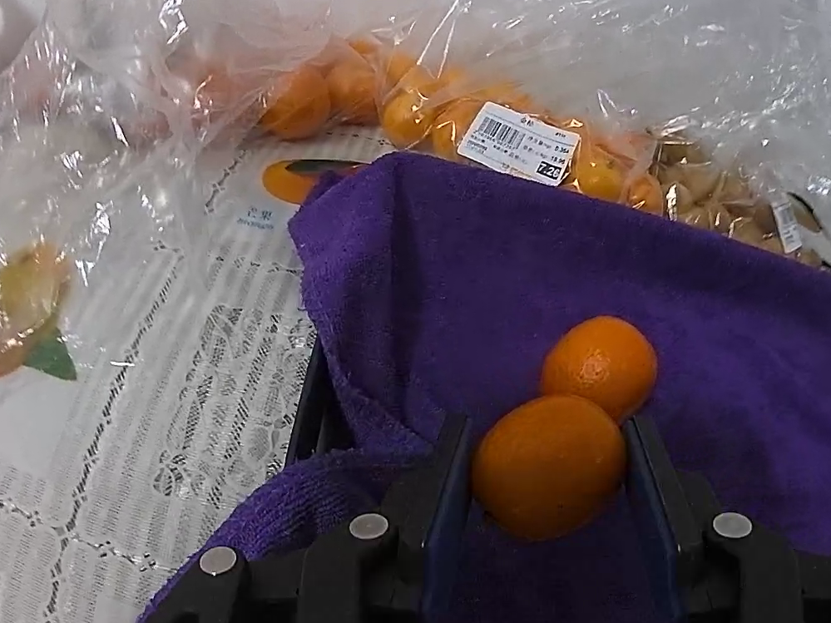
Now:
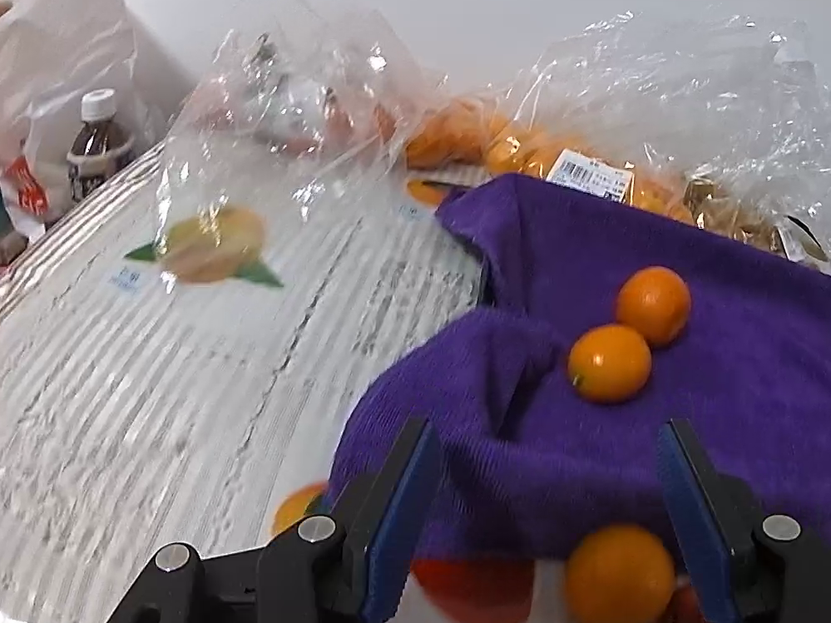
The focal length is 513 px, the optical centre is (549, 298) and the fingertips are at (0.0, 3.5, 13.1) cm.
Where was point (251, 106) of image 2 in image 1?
[68, 93]
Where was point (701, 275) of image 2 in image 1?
[671, 281]
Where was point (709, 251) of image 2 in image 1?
[684, 251]
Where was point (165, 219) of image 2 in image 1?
out of view
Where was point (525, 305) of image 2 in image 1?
[397, 382]
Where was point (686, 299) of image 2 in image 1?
[649, 365]
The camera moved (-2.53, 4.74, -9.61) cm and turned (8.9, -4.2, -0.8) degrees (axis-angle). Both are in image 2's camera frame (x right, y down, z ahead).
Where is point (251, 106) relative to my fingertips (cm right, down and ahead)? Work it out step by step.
Match in image 1: (68, 93)
Lens distortion: too large to triangulate
Depth by eye ~ 24.2 cm
Right of the camera ~ -17.0 cm
Down from the camera ~ -10.9 cm
From the fingertips = (right, down, depth) - fingertips = (-17.0, -10.9, 24.2) - (0.0, 3.5, 13.1) = (-17.0, -14.4, 11.1) cm
If I closed now, would that point be between the fingertips? no
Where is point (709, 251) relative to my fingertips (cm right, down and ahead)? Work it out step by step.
Match in image 1: (684, 251)
Lens distortion: small
Corrected for the turn = (684, 251) rotated by (-8.9, 4.2, 0.8) degrees = (725, 333)
Disparity in y = 333 - 251 = 82 px
Pixels from centre = 333 - 298 = 35 px
Depth = (focal length * move down - pixels from centre * move ahead) / disparity = (513 * 4.74 - 35 * (-9.61)) / 82 = (2431.62 - (-336.35)) / 82 = 2767.97 / 82 = 33.8 cm
Right of the camera ~ 11.0 cm
Down from the camera ~ -3.2 cm
From the fingertips = (right, down, depth) - fingertips = (11.0, -3.2, 33.8) - (0.0, 3.5, 13.1) = (11.0, -6.7, 20.7) cm
If I closed now, would that point be between the fingertips? no
